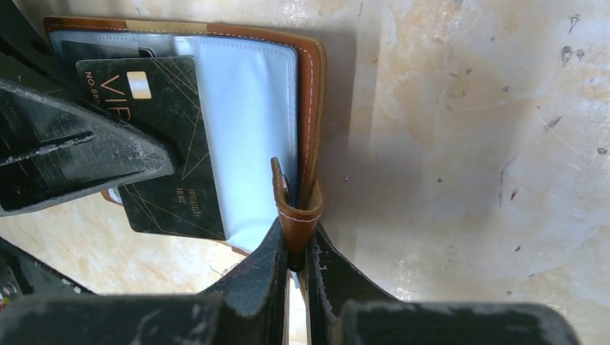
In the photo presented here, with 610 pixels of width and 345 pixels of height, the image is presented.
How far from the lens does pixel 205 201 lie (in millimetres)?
170

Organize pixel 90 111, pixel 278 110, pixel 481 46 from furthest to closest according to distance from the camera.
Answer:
pixel 90 111, pixel 278 110, pixel 481 46

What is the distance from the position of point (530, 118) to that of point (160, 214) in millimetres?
158

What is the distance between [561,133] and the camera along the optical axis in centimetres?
9.6

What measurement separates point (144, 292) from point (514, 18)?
0.877ft

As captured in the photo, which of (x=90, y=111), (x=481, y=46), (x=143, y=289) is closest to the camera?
(x=481, y=46)

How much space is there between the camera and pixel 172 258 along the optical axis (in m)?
0.222

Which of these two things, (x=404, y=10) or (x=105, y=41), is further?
(x=105, y=41)

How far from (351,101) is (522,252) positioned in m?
0.072

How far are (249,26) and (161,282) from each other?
0.182m

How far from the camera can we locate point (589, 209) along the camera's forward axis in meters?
0.100

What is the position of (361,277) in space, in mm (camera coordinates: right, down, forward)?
(13, 24, 86)

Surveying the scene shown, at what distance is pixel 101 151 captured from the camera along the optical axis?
15.9 centimetres

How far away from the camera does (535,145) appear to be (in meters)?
0.100

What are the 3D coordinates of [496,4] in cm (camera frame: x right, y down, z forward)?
(4.8, -4.2, 9.2)

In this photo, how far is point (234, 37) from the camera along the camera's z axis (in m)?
0.129

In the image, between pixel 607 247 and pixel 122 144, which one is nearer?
pixel 607 247

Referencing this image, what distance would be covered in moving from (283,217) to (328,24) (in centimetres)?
6.2

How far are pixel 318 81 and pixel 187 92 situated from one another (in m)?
0.059

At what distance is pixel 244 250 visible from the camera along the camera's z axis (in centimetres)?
17.8

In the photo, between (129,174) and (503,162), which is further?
(129,174)

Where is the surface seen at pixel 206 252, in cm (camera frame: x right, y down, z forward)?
(-5.3, 4.3, 20.1)

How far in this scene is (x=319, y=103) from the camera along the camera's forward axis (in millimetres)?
123
